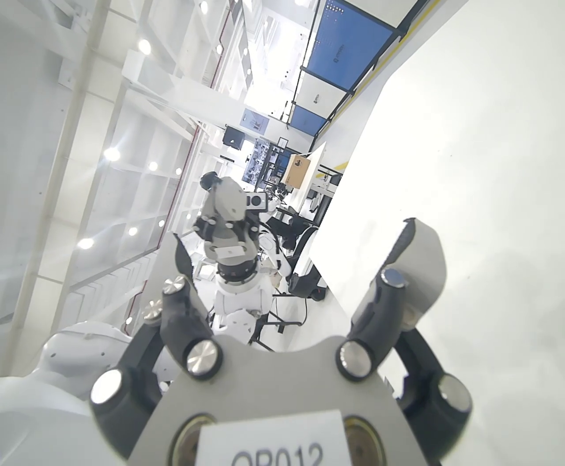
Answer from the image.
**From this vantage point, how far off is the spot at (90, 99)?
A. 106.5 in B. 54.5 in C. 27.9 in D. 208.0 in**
A

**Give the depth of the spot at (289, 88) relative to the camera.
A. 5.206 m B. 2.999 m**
A

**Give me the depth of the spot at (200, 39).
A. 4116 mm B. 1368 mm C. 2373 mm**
A

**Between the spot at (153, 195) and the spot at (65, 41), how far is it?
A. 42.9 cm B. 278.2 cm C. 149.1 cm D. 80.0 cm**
B

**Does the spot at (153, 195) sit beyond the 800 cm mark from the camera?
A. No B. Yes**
A

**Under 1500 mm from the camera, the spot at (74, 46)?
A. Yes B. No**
B

